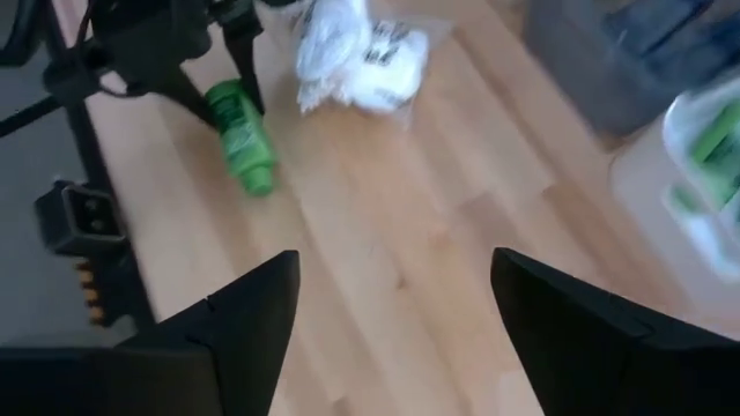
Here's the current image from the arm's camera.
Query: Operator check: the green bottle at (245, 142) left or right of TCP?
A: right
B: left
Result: B: left
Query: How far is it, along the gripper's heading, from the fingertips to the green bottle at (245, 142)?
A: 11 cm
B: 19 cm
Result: B: 19 cm
